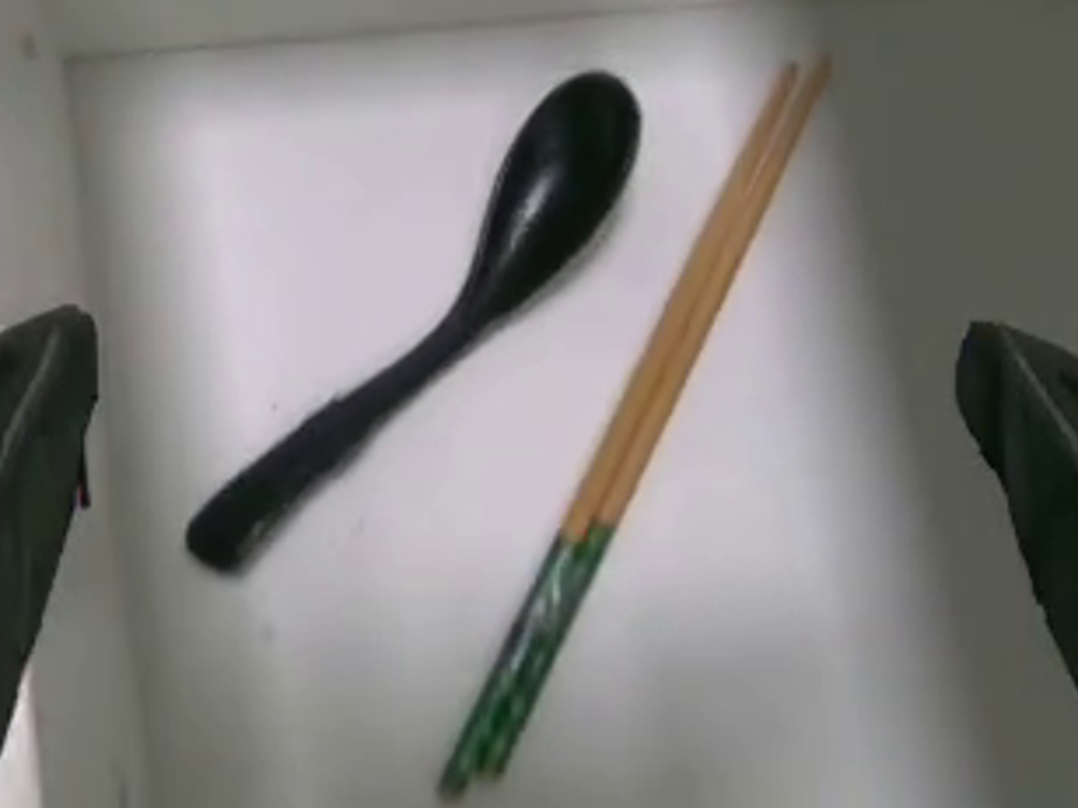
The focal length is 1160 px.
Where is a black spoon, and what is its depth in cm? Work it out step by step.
Position in the image: (568, 166)
Edges: (232, 569), (629, 94)
Size in the image = √((629 - 232)² + (569 - 94)²) = 619 px
Actual size ≈ 16.5 cm
Depth = focal length × actual size / size in the image = 1160 × 16.5 / 619 = 30.9 cm
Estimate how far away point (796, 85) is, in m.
0.343
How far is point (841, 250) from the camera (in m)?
0.335
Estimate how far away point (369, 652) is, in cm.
30.0
